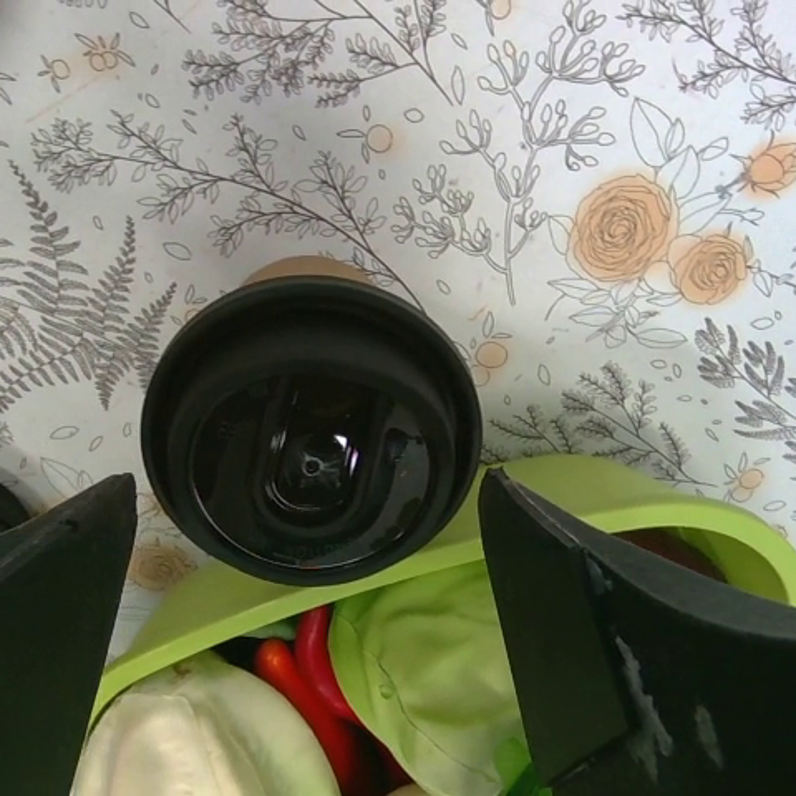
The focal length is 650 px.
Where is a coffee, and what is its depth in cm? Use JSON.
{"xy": [312, 427], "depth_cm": 15.6}
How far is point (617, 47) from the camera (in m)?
0.214
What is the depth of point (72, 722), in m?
0.110
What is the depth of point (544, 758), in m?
0.109
